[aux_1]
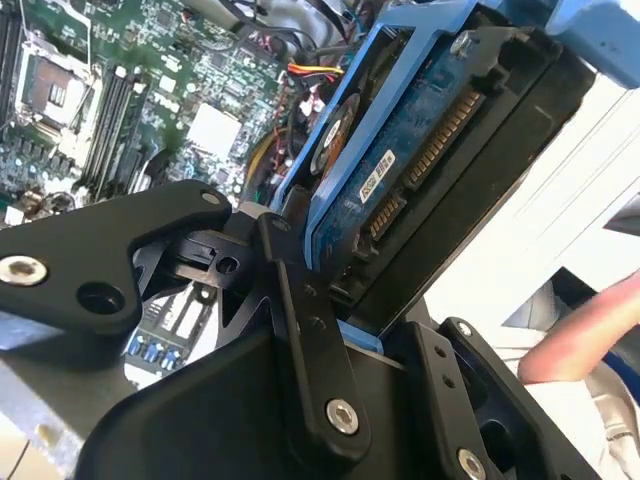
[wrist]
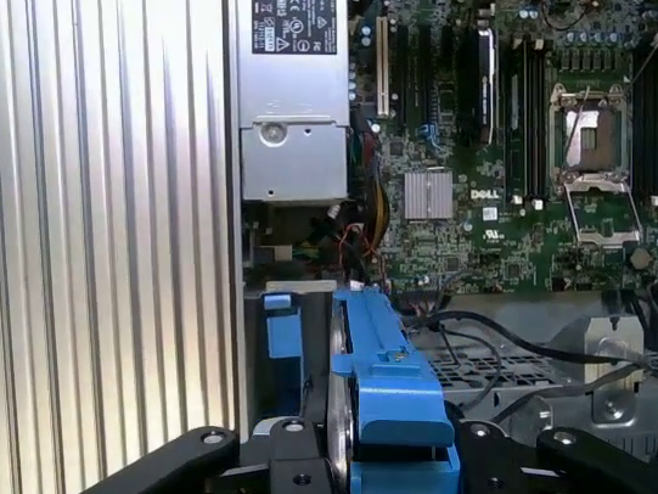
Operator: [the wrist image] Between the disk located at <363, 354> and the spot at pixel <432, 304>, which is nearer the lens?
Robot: the disk located at <363, 354>
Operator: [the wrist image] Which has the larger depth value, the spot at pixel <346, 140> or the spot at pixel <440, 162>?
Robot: the spot at pixel <440, 162>
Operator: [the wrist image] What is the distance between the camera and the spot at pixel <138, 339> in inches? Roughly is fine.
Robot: 18 inches
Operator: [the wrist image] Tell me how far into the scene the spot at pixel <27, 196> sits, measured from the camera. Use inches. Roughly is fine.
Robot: 18 inches
